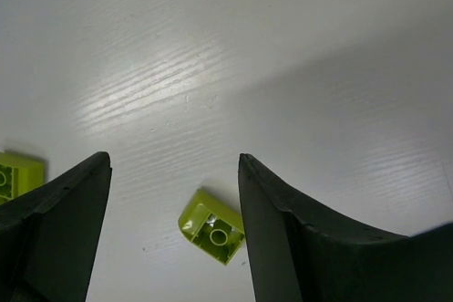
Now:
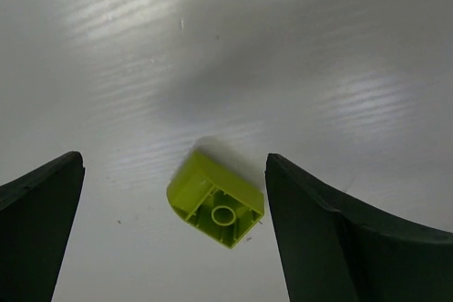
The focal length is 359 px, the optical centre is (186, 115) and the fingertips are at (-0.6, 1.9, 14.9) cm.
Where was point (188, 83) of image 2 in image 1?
[193, 138]
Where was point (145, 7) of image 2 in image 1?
[163, 88]
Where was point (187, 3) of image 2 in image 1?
[191, 85]
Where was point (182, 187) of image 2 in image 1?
[189, 216]
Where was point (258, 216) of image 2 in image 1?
[243, 236]
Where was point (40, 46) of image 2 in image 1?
[92, 115]
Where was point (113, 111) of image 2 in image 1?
[140, 160]
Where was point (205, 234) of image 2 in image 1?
[205, 253]
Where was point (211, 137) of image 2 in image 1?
[211, 178]
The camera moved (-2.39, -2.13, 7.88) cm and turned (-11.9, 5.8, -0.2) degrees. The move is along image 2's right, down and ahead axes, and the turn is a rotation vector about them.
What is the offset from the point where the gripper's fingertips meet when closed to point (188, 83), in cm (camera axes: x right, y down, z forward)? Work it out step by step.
Same point in image 1: (193, 138)
Lens distortion: small
Without the rotation = (193, 138) rotated by (11.9, -5.8, 0.2) degrees = (156, 63)
Shift in x = 156 - 188 = -32 px
Pixels from centre = 156 - 186 = -30 px
Depth = (focal length * move right - pixels from centre * move ahead) / shift = (359 * (-2.39) - (-30) * 7.88) / (-32) = (-858.01 - (-236.4)) / (-32) = -621.61 / (-32) = 19.4 cm
Right of the camera = (x - centre x) * depth / focal length = (188 - 186) * 19.4 / 359 = 0.1 cm
Down from the camera = (y - centre y) * depth / focal length = (83 - 115) * 19.4 / 359 = -1.7 cm
Offset = (right, down, depth) - fingertips = (0.1, -1.7, 19.4) - (-0.6, 1.9, 14.9) = (0.7, -3.6, 4.5) cm
Is that point where the fingertips would close? no
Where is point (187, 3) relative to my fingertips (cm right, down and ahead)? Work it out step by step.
Same point in image 1: (191, 85)
Lens distortion: small
Without the rotation = (191, 85) rotated by (11.9, -5.8, 0.2) degrees = (154, 7)
Shift in x = 154 - 187 = -33 px
Pixels from centre = 154 - 186 = -32 px
Depth = (focal length * move right - pixels from centre * move ahead) / shift = (359 * (-2.39) - (-32) * 7.88) / (-33) = (-858.01 - (-252.16)) / (-33) = -605.85 / (-33) = 18.4 cm
Right of the camera = (x - centre x) * depth / focal length = (187 - 186) * 18.4 / 359 = 0.1 cm
Down from the camera = (y - centre y) * depth / focal length = (3 - 115) * 18.4 / 359 = -5.7 cm
Offset = (right, down, depth) - fingertips = (0.1, -5.7, 18.4) - (-0.6, 1.9, 14.9) = (0.7, -7.6, 3.5) cm
Is that point where the fingertips would close? no
